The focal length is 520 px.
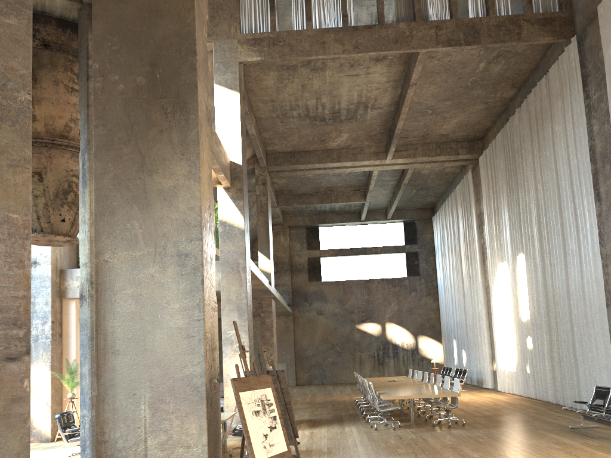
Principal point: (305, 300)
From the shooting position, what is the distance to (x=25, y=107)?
4775 mm

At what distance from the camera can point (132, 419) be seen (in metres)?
5.03

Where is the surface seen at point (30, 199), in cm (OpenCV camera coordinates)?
(-248, -91, 473)

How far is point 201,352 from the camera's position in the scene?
16.6ft

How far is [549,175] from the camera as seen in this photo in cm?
1364

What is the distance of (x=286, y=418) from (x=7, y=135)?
15.0 feet

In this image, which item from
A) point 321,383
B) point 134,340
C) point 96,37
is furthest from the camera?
point 321,383

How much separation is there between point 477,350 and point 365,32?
515 inches

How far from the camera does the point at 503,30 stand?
40.7 ft

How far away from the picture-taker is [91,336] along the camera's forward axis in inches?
246

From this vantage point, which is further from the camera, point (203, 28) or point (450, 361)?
point (450, 361)

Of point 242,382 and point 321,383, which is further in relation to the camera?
point 321,383

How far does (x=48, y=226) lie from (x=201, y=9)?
157 inches

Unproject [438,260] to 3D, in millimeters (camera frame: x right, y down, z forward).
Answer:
(6902, -2049, 27139)

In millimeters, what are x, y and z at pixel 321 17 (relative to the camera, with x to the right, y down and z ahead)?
(407, -7007, 13008)

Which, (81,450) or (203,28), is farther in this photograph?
(81,450)

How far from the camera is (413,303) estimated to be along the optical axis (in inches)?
1125

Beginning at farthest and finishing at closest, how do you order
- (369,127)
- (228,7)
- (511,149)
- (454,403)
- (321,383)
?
(321,383) > (369,127) > (511,149) > (228,7) > (454,403)

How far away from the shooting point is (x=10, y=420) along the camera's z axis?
442 centimetres

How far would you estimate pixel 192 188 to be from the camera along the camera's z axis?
5.23 meters

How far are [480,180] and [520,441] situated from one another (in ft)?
43.5

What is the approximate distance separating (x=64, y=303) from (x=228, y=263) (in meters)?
4.21

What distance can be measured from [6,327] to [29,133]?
177cm
